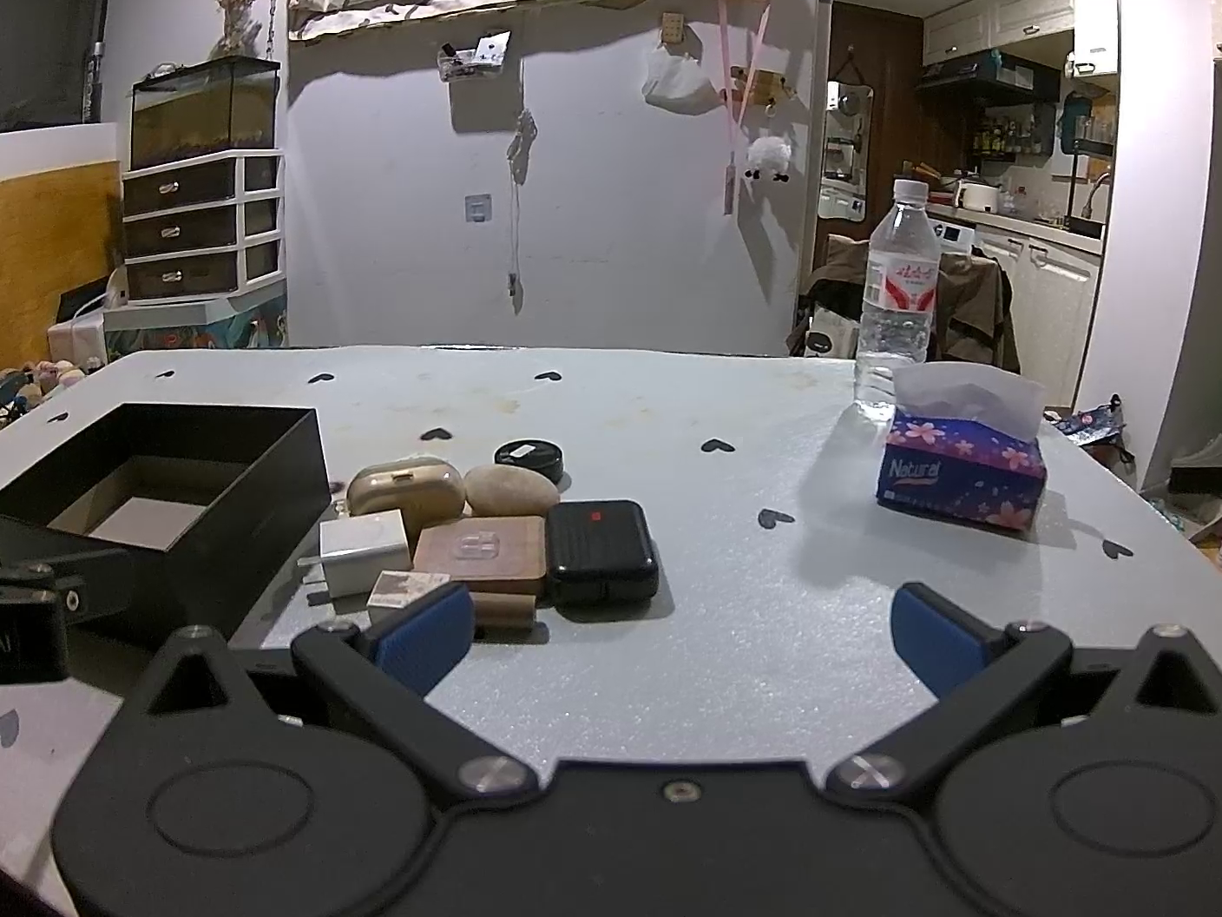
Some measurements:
Q: Gust hitting the tissue box @ (965, 473) on its outward-facing side: would it move left or right in the photo?
A: left
Q: Pushing the empty black box @ (154, 495) from its left side in the image, would it travel toward the middle or the edge of the photo?
A: the middle
